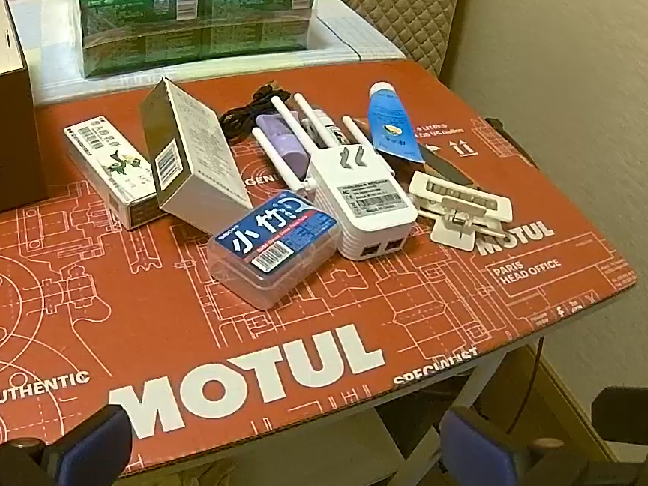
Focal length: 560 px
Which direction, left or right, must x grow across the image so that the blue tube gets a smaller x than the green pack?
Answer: left
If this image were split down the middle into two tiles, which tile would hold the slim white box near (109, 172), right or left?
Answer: left
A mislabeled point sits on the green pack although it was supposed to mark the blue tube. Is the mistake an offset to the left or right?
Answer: left
